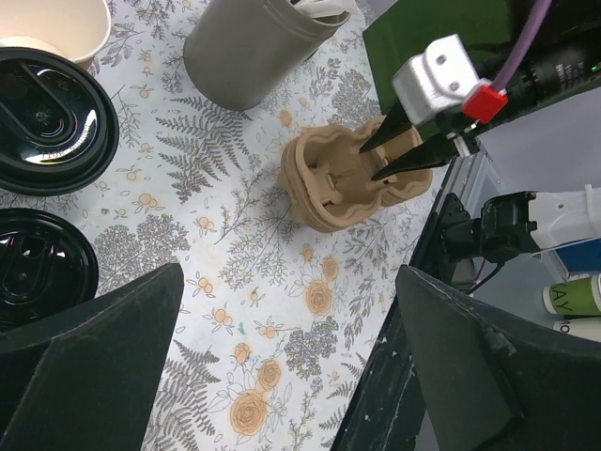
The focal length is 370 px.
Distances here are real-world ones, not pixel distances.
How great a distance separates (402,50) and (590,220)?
34.5 centimetres

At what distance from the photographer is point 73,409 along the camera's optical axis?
77 mm

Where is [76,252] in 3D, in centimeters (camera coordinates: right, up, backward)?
(-14.8, -1.6, -25.0)

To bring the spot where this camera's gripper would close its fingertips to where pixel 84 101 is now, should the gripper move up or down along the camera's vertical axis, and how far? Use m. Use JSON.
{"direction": "up", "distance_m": 0.096}

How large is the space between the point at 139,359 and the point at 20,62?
19.7 cm

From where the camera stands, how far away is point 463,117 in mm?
254

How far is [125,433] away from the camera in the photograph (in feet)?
0.33

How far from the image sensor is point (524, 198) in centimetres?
50.8

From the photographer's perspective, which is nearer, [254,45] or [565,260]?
[254,45]

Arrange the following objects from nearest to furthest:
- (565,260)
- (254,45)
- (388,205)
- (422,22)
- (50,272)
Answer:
(50,272)
(254,45)
(388,205)
(422,22)
(565,260)

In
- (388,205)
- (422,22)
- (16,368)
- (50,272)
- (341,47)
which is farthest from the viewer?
(341,47)

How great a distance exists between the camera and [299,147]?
0.36 m

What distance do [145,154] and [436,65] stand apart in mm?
263

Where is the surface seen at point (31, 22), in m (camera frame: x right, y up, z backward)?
(-0.209, 0.165, -0.292)

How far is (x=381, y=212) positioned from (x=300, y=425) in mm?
304

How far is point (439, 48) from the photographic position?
243 millimetres

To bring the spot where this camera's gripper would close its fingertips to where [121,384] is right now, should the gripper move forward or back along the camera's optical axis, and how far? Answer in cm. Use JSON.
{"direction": "back", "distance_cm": 5.1}

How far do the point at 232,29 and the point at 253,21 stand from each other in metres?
0.03

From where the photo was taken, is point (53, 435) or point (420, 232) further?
point (420, 232)

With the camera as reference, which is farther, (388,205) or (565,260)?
(565,260)

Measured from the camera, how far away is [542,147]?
28.60 inches

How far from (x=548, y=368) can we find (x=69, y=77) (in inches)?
10.53

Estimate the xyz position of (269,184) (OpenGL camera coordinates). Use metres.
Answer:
(-0.028, 0.052, -0.431)

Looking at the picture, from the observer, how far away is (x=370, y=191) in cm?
41.2

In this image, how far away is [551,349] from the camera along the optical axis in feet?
0.22

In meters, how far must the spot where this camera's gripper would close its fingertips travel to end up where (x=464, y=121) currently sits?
0.20

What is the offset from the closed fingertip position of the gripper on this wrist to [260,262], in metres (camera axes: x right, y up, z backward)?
(-0.034, -0.019, -0.252)
